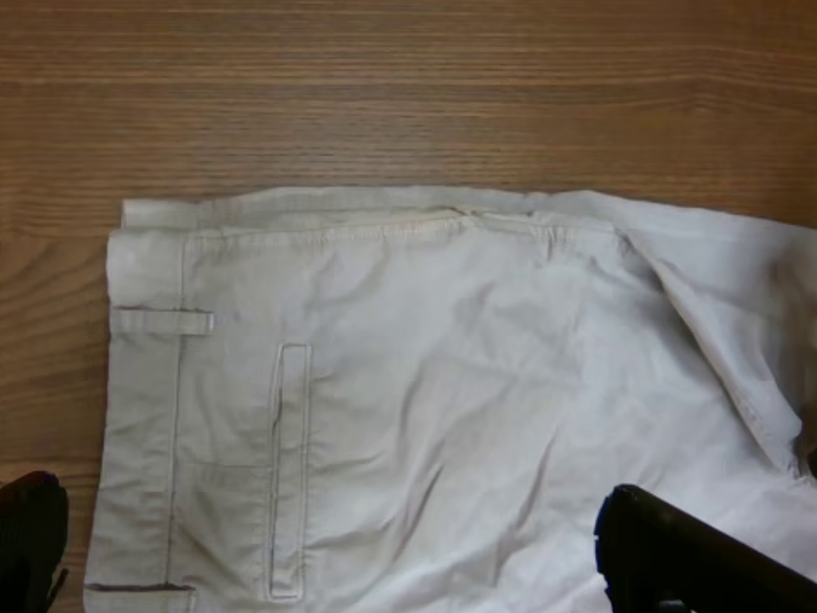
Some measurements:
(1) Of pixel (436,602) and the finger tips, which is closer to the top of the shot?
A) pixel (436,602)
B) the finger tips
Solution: B
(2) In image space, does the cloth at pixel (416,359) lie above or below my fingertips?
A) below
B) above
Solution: B
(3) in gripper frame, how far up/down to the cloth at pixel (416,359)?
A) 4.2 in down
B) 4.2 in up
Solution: A
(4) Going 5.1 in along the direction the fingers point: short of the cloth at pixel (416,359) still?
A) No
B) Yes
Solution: B
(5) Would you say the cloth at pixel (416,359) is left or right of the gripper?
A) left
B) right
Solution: B
